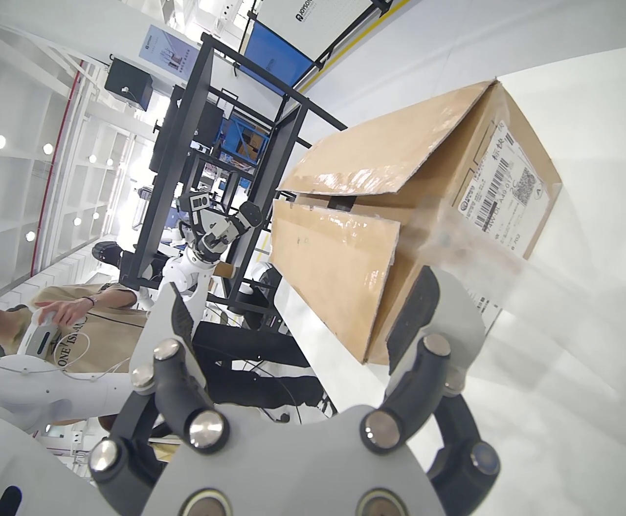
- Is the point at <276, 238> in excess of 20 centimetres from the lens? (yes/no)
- yes
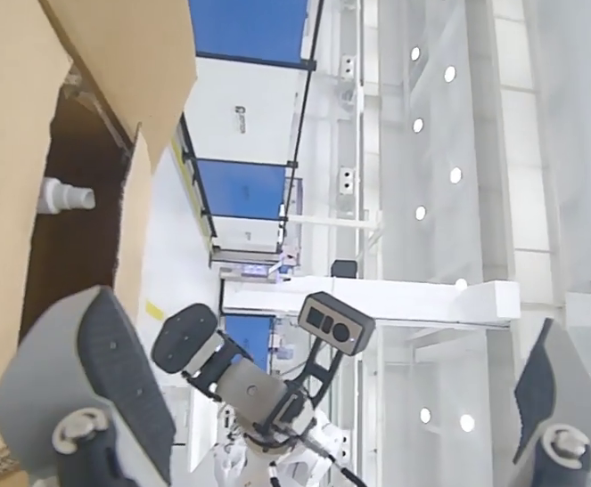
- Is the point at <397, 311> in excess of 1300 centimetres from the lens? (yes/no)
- no
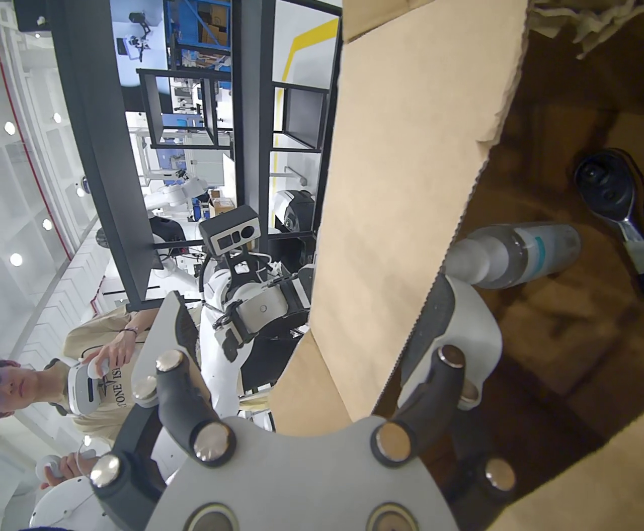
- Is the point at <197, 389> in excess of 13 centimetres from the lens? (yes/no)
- no
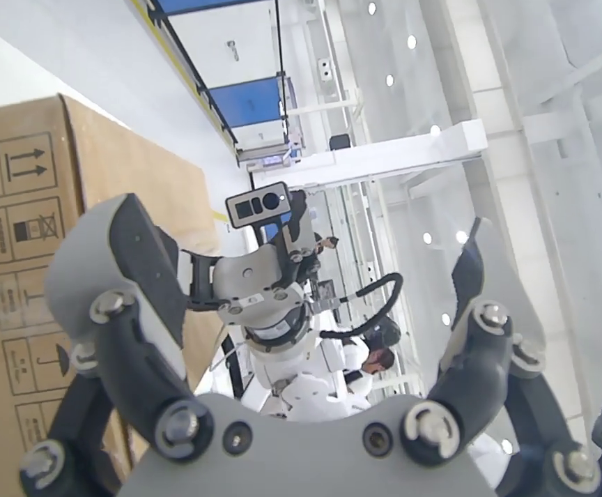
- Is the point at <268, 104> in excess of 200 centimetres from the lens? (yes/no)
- yes
